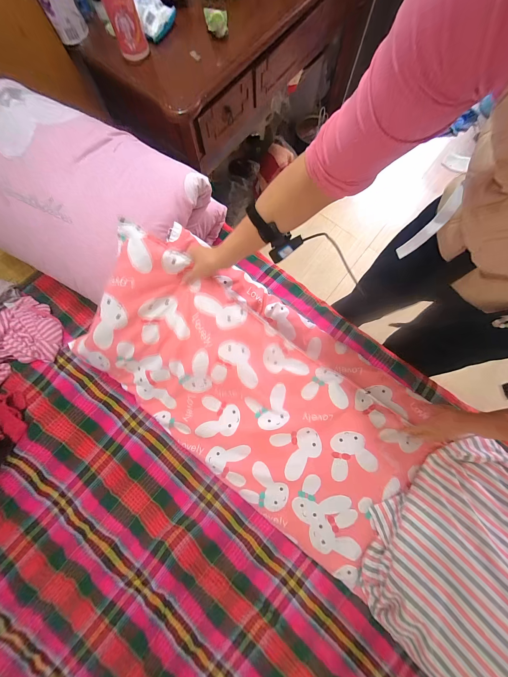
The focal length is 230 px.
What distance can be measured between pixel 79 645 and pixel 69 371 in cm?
74.0

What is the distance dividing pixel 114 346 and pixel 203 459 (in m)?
0.39

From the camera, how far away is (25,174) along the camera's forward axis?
1.761 feet

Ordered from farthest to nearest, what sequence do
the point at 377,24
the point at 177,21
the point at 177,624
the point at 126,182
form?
the point at 377,24
the point at 177,21
the point at 177,624
the point at 126,182

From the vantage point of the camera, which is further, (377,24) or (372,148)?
(377,24)

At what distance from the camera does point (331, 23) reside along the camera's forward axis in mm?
917

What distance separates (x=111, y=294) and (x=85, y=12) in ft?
2.99

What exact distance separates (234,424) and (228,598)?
0.46m

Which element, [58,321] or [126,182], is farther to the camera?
[58,321]

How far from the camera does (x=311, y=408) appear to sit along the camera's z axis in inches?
24.10

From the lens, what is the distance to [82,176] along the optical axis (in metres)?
0.55

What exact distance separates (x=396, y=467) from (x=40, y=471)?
101.6cm

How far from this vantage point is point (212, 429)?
0.63 m

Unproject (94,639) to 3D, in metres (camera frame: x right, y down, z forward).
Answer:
(-0.428, 0.807, 0.610)

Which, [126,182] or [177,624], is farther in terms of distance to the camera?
[177,624]

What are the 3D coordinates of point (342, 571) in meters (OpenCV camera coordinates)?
(0.224, 0.592, 0.579)

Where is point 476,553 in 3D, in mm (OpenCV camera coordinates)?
(499, 483, 511)

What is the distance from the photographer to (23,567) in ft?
2.10

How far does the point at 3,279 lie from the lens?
0.74 meters

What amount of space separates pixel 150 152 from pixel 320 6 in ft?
2.97

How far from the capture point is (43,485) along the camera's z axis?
67.3cm

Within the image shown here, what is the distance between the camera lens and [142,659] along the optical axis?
0.61 m

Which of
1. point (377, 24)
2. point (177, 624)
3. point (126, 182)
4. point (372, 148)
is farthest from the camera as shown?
point (377, 24)
